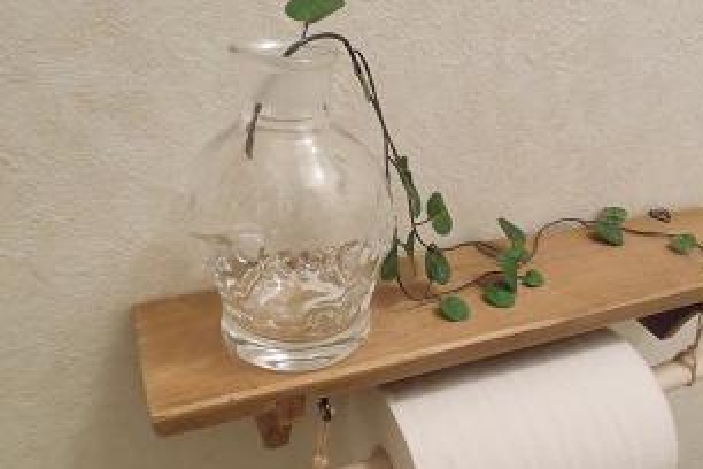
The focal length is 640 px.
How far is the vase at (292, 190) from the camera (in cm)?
19.1
